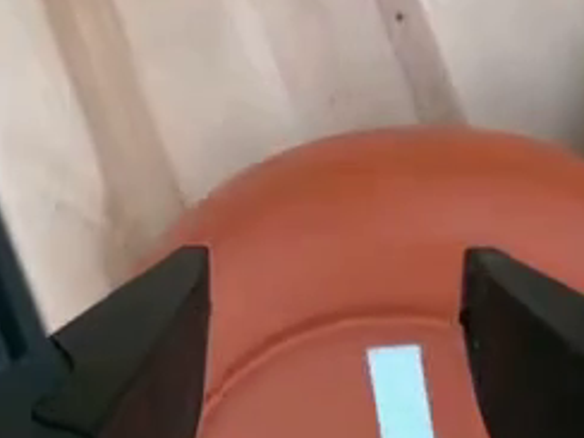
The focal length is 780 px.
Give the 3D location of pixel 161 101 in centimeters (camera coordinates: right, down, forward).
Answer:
(-3.9, -3.5, 22.7)

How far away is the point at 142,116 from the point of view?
229 mm

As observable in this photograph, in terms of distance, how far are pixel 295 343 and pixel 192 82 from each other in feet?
0.28

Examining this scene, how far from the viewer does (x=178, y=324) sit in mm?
82

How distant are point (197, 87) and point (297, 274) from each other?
0.07 metres

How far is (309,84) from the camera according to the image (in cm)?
22.3

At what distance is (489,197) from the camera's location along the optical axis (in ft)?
0.59

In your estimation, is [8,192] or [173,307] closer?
[173,307]

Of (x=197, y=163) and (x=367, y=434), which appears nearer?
(x=367, y=434)

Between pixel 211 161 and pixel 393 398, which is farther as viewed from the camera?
pixel 211 161

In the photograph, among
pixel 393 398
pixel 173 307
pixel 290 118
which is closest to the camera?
pixel 173 307

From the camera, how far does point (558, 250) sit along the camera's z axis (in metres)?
0.17

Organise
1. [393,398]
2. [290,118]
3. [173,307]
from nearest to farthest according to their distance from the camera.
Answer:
1. [173,307]
2. [393,398]
3. [290,118]

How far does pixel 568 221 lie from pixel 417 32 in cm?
7.3

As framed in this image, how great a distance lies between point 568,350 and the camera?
0.08 m

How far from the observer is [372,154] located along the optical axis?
19.1 centimetres

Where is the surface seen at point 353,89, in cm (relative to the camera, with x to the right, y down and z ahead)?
(1.7, -3.7, 22.2)

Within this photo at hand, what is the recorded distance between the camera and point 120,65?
227 millimetres

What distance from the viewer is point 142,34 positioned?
0.23 meters

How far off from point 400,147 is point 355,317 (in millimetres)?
42

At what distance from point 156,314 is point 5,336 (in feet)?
0.59

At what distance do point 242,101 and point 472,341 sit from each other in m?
0.14

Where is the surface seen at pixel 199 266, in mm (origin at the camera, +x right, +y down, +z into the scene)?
(-11, 6, 96)
